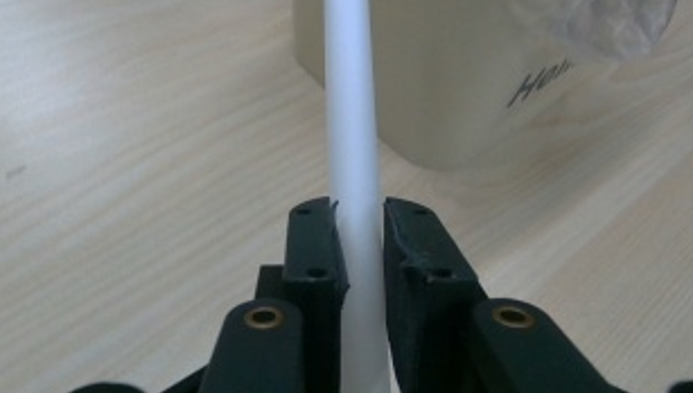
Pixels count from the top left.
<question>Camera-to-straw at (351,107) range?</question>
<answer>I'd say 12.1 cm.</answer>
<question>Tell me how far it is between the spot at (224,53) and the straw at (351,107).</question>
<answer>~21.5 cm</answer>
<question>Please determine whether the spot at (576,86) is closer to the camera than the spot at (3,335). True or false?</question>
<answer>False.</answer>
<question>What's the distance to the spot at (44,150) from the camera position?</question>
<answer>24.9 cm from the camera.</answer>
